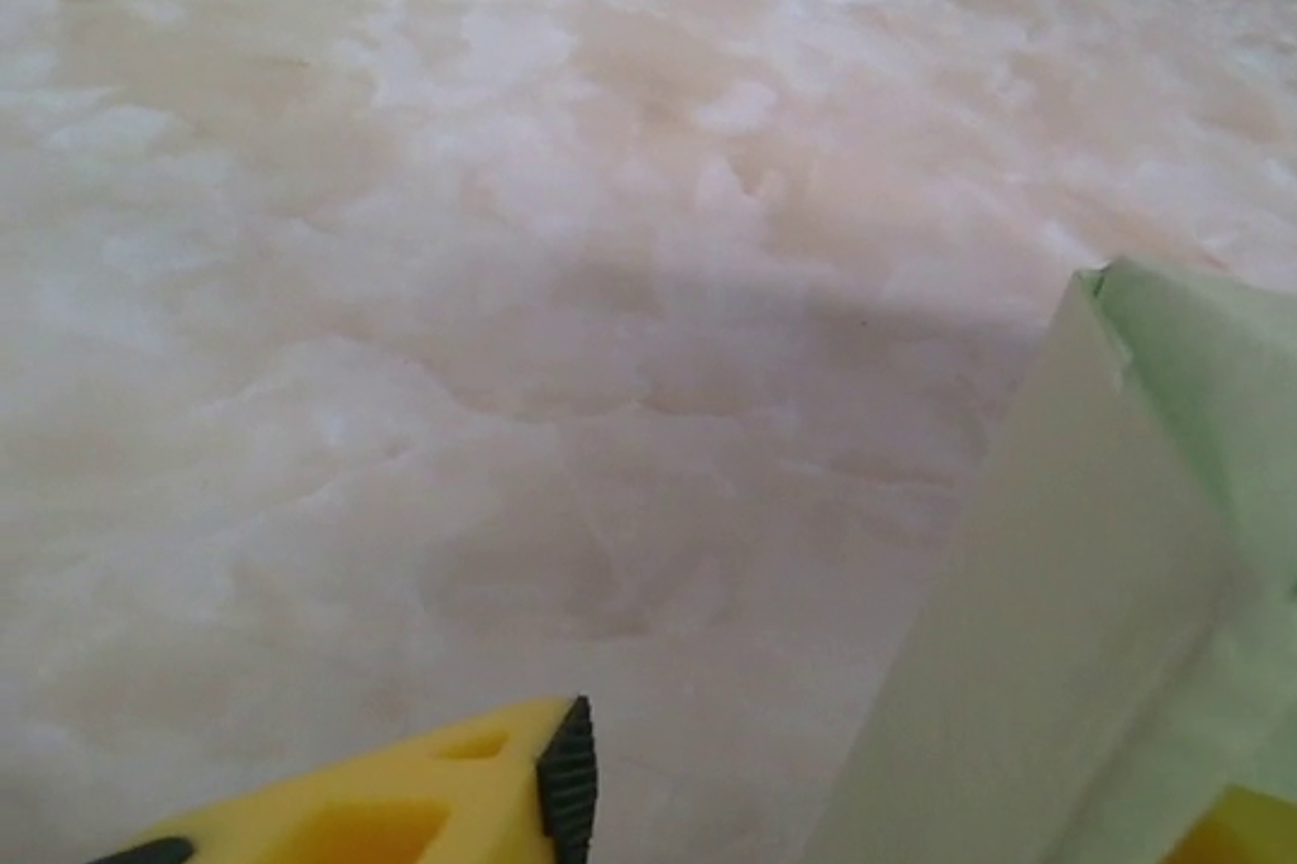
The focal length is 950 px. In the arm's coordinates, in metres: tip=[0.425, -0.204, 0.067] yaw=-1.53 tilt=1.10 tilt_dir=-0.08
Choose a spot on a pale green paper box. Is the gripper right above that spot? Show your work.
Pale green paper box: at (1247, 537)
Going straight down, the gripper lands at: (670, 855)
Offset right in the picture ≈ 0.013 m
Offset up in the picture ≈ -0.004 m
Picture right, in the arm's axes = (cos(yaw), sin(yaw)) = (cos(-1.53), sin(-1.53)) = (0.041, -0.999)
Picture up, in the arm's axes = (-sin(yaw), cos(yaw)) = (0.999, 0.041)
Move = offset right × picture right + offset up × picture up = 0.013 × (0.041, -0.999) + (-0.004) × (0.999, 0.041) = (-0.003, -0.013) m
New position = tip + move = (0.425, -0.204) + (-0.003, -0.013) = (0.422, -0.217) m
Distance to move = √((-0.003)² + (-0.013)²) = 0.013 m
Lined up (within 0.02 m)? 0.013 < 0.02, so yes
